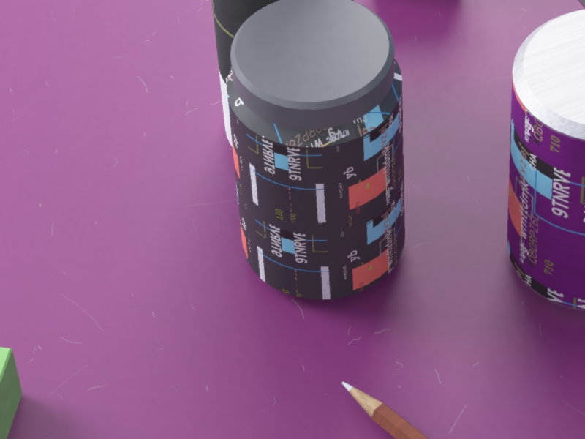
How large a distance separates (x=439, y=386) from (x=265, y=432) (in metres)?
0.073

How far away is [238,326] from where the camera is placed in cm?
95.4

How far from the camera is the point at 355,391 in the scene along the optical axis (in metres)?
0.921

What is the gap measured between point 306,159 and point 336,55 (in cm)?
4.2

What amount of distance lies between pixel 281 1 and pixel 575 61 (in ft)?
0.390

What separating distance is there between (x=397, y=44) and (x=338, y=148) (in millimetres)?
184

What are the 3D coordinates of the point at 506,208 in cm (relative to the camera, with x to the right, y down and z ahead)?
(9.3, -0.5, 99.0)

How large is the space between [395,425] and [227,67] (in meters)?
0.178

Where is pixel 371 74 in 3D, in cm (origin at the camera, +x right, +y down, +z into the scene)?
(3.1, -5.6, 88.1)

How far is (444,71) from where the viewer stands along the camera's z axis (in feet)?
3.435

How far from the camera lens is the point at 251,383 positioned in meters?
0.934

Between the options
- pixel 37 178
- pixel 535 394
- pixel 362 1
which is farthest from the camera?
pixel 362 1

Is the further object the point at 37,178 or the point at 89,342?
the point at 37,178

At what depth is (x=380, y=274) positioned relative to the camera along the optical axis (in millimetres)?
956

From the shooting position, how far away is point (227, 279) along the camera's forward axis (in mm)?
971

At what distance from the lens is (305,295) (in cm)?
95.3

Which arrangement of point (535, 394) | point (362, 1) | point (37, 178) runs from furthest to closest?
point (362, 1)
point (37, 178)
point (535, 394)

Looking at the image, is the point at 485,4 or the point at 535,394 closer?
the point at 535,394

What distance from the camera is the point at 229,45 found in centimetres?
96.7

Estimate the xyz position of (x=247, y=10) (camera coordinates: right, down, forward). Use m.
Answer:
(-0.019, -0.086, 0.942)

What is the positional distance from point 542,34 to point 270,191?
0.408 feet

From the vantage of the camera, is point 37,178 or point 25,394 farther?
point 37,178

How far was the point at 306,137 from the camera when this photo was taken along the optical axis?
2.901 feet
